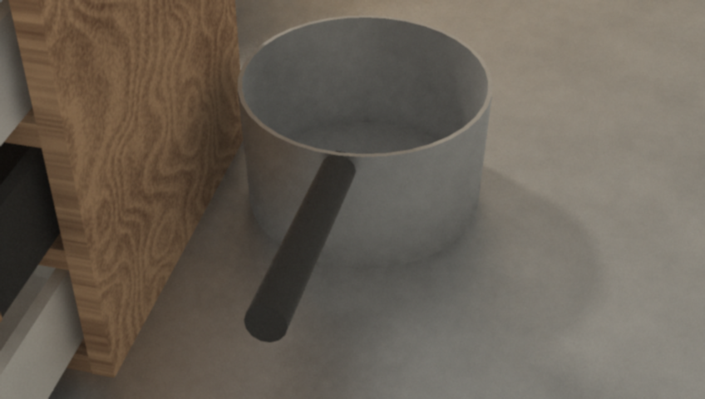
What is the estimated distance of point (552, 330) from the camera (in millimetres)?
691

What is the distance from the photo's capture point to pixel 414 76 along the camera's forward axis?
32.31 inches

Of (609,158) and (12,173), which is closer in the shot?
(12,173)

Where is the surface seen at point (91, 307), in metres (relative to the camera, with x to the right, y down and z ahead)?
(-0.148, 0.061, 0.626)

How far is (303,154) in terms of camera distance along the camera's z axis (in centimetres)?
68.3

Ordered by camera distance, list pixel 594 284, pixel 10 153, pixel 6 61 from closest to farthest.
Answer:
pixel 6 61, pixel 10 153, pixel 594 284

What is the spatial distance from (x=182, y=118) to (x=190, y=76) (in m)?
0.03

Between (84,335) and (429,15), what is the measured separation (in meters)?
0.48

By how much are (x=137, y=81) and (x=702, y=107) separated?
18.62 inches

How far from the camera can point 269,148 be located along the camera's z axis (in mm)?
702

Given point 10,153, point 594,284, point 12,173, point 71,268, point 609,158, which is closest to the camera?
point 12,173

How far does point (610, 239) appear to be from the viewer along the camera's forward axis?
2.484 ft

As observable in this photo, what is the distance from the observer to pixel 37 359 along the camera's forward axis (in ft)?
2.00

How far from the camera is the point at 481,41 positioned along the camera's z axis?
0.96 meters

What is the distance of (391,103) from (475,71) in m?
0.10

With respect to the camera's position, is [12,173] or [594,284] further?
[594,284]

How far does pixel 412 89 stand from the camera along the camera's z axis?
82.8 cm

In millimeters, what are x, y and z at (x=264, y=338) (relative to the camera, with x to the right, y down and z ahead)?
(-43, 68, 541)

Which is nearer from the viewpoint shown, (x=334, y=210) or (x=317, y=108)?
(x=334, y=210)

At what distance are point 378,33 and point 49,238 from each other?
312mm

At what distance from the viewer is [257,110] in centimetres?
78.6

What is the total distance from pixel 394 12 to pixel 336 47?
196 mm

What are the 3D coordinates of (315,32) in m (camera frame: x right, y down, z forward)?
(-0.027, -0.121, 0.800)
